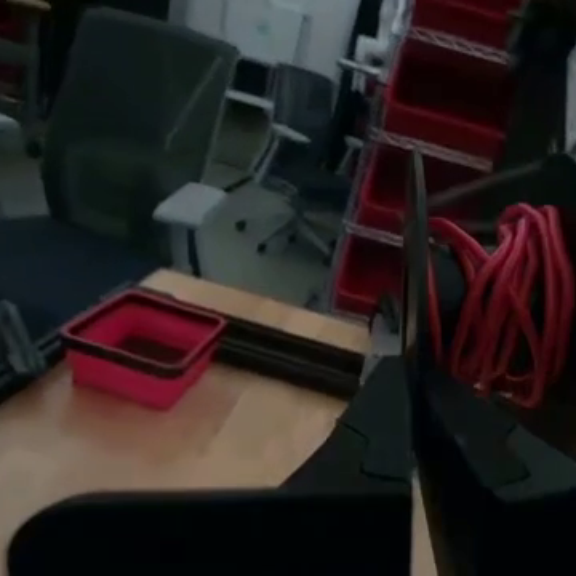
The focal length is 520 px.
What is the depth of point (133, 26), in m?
1.284
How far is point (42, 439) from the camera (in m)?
0.400
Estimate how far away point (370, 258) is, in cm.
192.9
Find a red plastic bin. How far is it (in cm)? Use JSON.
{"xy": [143, 341], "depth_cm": 52.9}
